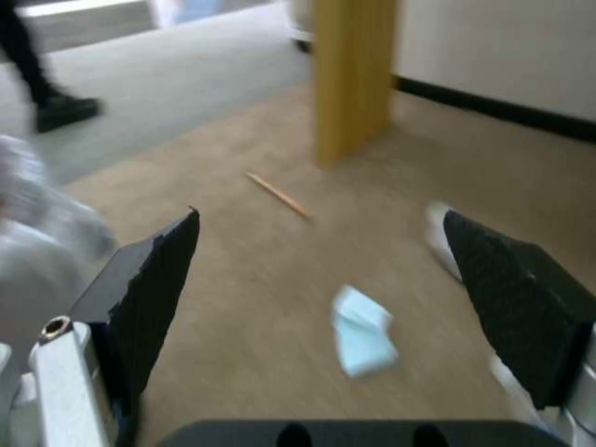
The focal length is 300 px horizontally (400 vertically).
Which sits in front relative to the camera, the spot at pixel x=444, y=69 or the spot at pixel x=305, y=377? The spot at pixel x=305, y=377
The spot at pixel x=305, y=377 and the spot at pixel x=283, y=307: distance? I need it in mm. 122 millimetres
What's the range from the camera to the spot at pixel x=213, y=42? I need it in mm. 2405 millimetres
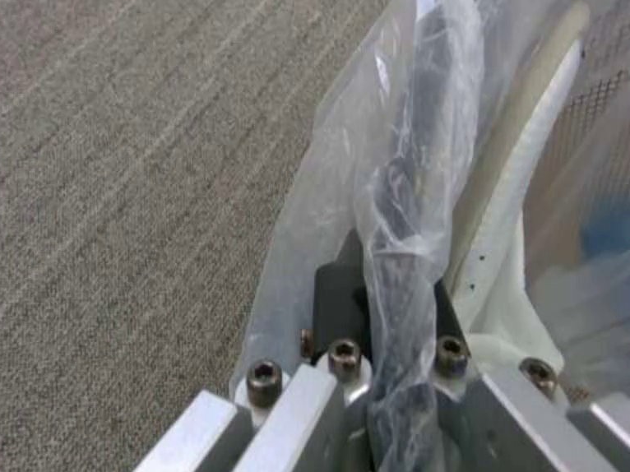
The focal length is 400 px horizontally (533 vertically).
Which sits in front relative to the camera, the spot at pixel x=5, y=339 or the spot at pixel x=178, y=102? The spot at pixel x=5, y=339
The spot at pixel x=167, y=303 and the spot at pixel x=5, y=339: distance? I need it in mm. 150 millimetres
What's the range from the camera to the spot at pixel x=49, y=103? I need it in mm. 501 millimetres
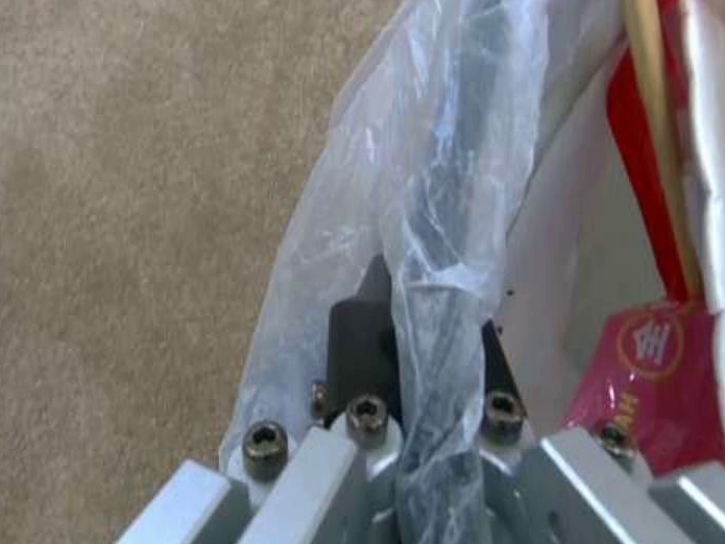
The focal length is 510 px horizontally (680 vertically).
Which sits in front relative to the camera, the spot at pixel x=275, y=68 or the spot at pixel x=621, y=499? The spot at pixel x=621, y=499
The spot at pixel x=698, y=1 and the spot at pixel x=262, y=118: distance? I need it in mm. 362 millimetres
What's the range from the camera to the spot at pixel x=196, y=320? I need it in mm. 368 millimetres
